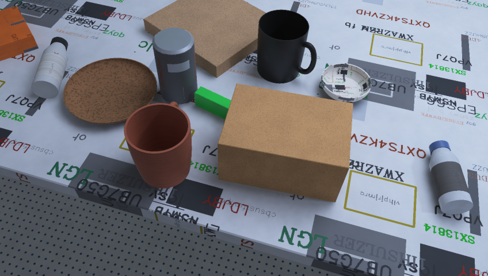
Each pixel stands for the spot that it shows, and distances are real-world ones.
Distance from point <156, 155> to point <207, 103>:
0.19 meters
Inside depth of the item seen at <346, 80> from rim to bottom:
0.02 meters
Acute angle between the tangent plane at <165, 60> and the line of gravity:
0°
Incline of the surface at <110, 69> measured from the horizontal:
25°
